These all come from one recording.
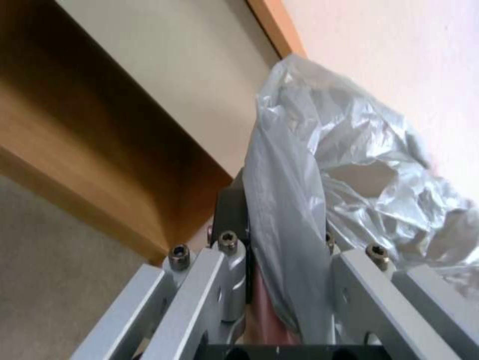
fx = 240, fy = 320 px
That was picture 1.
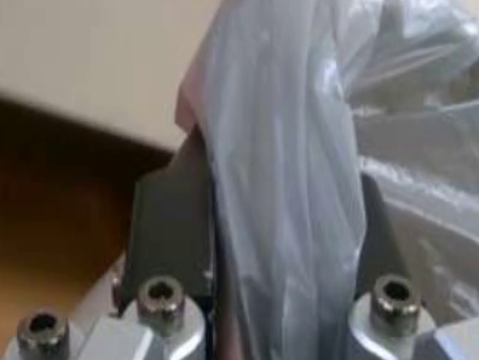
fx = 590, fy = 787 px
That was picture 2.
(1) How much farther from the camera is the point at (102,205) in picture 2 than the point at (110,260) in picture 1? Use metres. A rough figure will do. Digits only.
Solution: 0.15
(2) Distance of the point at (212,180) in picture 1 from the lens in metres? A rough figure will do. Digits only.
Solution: 0.53
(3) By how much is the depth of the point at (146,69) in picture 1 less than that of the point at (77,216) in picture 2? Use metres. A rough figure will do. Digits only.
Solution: 0.30
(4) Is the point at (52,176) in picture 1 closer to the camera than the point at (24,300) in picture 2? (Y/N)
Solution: Y
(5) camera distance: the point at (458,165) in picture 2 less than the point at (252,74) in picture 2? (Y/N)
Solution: N
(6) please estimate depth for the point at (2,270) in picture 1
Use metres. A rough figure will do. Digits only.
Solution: 0.35
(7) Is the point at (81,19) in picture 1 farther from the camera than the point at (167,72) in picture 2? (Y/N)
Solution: N
